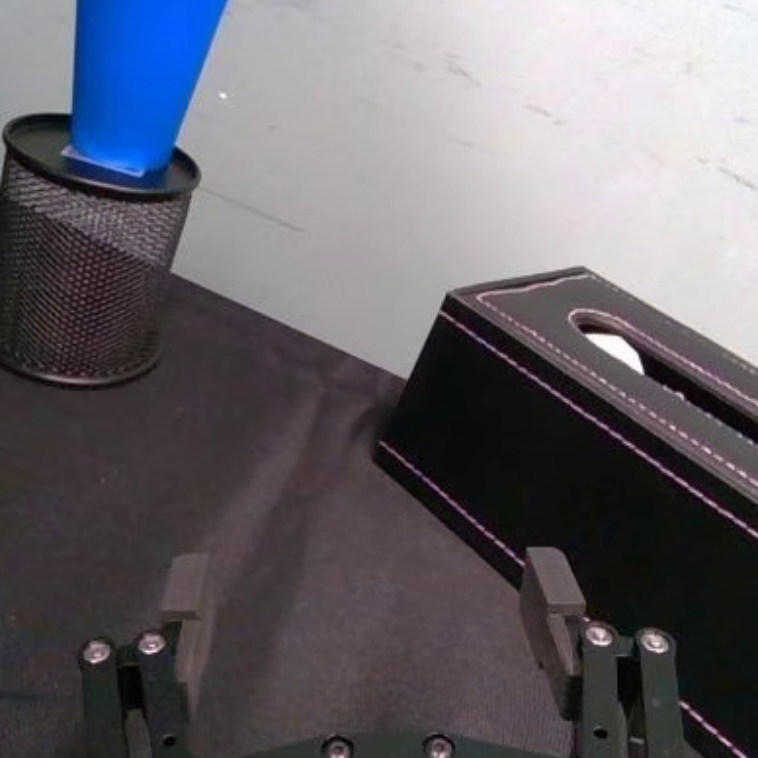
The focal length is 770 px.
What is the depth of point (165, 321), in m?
0.417
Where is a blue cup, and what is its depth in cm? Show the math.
Pixel: (149, 10)
Opposite edges: (77, 42), (195, 82)
Apparent size = sqrt((195 - 77)^2 + (82 - 42)^2) = 125 px
Physical size ≈ 4.9 cm
Distance from the camera = focal length * physical size / apparent size = 770 * 4.9 / 125 = 30.2 cm
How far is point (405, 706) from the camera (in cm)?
25.7
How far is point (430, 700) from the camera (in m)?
0.262
